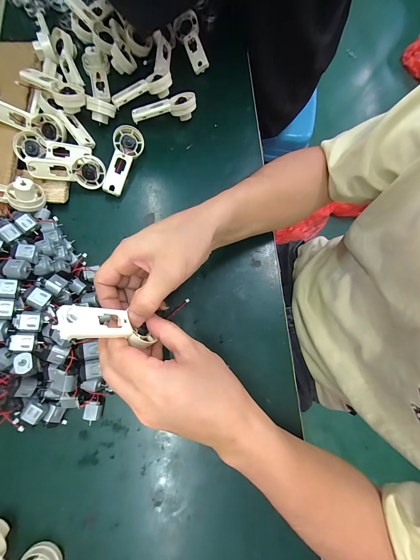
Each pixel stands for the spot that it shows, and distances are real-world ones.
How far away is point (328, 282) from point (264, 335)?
150mm

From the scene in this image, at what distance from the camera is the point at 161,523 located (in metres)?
0.25

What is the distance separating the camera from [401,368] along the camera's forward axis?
9.88 inches

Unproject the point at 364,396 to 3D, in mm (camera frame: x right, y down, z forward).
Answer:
(182, 141, 308)

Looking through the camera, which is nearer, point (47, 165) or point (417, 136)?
point (417, 136)

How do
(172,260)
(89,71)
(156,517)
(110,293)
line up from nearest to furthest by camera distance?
1. (172,260)
2. (110,293)
3. (156,517)
4. (89,71)

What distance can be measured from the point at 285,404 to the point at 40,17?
64.7 centimetres

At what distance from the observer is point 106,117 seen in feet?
1.13

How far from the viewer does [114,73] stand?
0.39 metres

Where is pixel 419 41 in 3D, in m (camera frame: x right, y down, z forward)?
(1.095, -1.256, 1.426)

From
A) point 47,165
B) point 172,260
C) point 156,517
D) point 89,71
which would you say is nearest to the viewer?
point 172,260

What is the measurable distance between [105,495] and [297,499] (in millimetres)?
193

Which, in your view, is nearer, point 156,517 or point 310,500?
point 310,500

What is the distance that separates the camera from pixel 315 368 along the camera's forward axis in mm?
401

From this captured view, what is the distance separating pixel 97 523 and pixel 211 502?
12.0 centimetres

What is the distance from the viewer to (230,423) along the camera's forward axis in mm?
183

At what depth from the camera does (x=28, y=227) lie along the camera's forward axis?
26.1 cm

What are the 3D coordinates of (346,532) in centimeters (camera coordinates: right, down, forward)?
(10.9, 20.6, 20.7)

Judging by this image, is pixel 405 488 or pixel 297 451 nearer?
pixel 297 451

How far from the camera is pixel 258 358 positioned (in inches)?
12.21

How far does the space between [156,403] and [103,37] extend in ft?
1.65

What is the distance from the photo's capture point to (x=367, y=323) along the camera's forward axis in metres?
0.31

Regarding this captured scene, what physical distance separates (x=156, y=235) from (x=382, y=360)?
0.27 metres
